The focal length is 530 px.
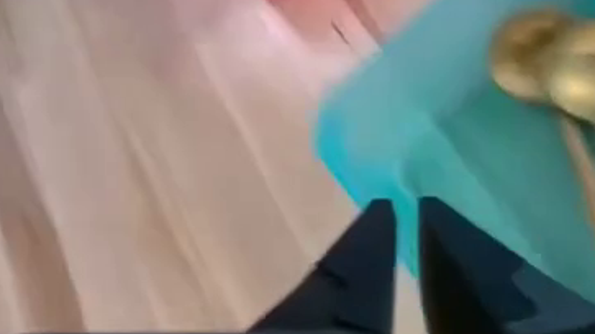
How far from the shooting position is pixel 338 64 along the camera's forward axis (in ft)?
0.899

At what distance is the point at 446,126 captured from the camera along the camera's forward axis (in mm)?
238

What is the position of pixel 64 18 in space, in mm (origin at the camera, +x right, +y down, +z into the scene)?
(-162, -105, 385)

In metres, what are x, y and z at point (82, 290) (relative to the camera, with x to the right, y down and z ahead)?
(-0.121, 0.070, 0.323)

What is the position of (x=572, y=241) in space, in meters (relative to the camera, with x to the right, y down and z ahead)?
(0.110, 0.030, 0.203)

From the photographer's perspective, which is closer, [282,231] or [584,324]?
[584,324]

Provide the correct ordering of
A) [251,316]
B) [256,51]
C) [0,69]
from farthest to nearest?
[0,69] > [256,51] > [251,316]

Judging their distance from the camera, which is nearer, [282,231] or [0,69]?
[282,231]

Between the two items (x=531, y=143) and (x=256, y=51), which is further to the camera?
(x=256, y=51)

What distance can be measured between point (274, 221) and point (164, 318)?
80 millimetres

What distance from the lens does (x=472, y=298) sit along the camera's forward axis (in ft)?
0.220

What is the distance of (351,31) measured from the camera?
27.4 cm

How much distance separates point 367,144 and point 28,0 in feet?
1.039

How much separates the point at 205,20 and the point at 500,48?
0.605 feet

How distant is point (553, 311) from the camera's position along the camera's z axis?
2.34 inches

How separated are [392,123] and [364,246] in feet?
0.507

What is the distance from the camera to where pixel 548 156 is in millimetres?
213

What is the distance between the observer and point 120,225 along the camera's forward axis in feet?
1.052

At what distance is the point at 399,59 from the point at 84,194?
0.226 m

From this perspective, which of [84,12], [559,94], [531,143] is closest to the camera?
[559,94]

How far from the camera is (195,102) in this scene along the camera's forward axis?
314 millimetres

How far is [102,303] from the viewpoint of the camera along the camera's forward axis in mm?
315

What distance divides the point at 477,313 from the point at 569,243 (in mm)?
163
